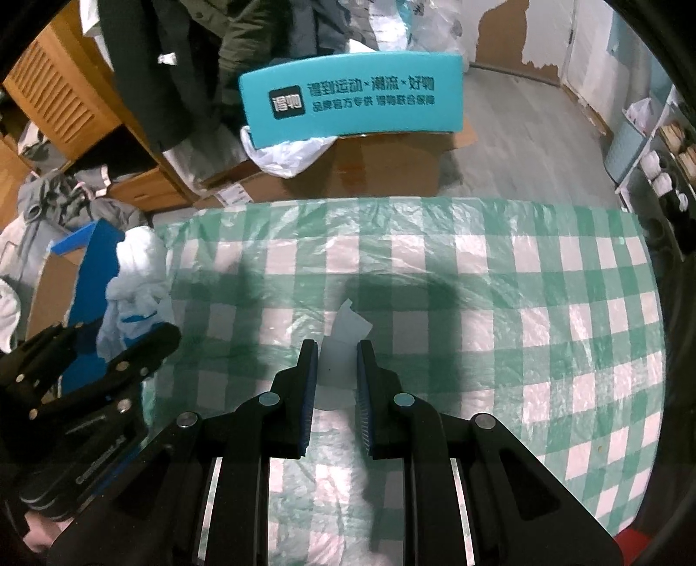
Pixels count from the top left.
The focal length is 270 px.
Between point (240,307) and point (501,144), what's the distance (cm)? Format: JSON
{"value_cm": 95.6}
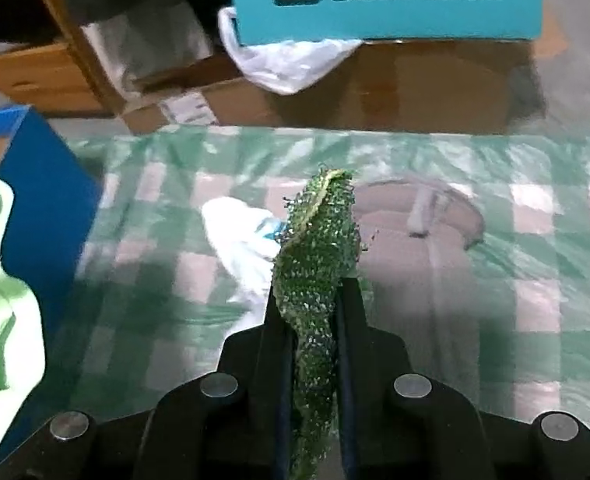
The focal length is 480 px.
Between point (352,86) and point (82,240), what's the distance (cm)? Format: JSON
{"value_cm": 37.7}
